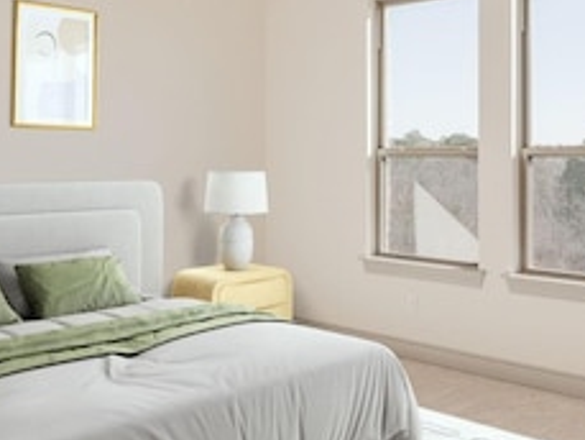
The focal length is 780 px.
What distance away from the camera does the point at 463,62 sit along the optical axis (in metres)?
4.86

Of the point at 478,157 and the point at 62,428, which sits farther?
the point at 478,157

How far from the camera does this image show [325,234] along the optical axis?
18.7 feet

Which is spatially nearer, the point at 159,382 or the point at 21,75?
the point at 159,382

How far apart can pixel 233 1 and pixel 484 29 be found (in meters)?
1.99

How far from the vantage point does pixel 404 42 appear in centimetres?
522

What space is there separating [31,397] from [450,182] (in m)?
3.13

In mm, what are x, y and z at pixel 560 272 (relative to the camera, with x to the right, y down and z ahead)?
(1555, 290, 4491)

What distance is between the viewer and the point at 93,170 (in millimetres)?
5017

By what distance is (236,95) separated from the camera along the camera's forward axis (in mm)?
5794

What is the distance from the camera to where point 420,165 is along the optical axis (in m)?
5.20

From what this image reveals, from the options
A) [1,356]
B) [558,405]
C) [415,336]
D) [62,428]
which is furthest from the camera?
[415,336]

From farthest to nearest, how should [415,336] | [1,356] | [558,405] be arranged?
[415,336]
[558,405]
[1,356]

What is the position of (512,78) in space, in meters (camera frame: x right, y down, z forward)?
(1.32, -0.85, 4.54)

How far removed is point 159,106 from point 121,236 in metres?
0.96

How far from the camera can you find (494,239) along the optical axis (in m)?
4.70

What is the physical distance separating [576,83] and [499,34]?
54 centimetres

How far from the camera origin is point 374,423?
327 centimetres

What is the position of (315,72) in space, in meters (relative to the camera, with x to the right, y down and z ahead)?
(0.18, -1.09, 5.65)

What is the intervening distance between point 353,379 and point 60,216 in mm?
2253

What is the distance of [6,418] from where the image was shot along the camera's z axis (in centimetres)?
248

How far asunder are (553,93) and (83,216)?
113 inches

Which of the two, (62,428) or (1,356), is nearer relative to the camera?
(62,428)
